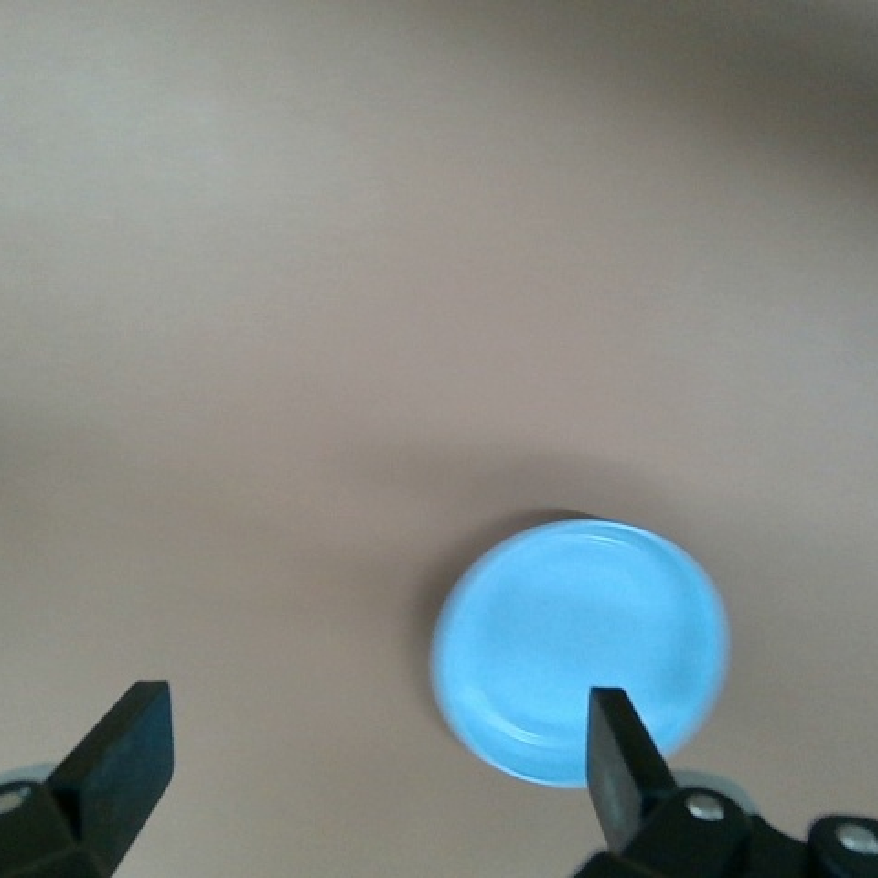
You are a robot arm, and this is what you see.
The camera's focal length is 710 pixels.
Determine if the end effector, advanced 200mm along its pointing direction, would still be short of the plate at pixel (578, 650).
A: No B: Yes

B

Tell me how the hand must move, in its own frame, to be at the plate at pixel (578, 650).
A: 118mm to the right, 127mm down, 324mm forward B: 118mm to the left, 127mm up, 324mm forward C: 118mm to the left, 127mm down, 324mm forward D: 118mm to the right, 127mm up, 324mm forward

A

